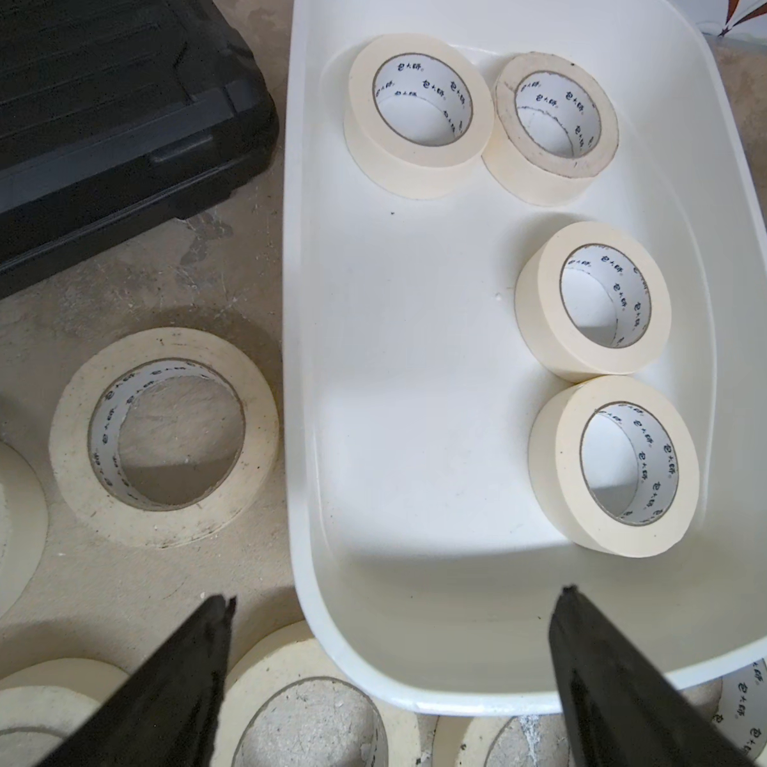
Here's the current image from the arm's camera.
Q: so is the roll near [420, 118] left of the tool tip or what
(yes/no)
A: no
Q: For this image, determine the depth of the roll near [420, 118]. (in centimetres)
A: ~36.8 cm
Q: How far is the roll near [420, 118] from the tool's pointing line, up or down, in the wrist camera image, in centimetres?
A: 10.6 cm up
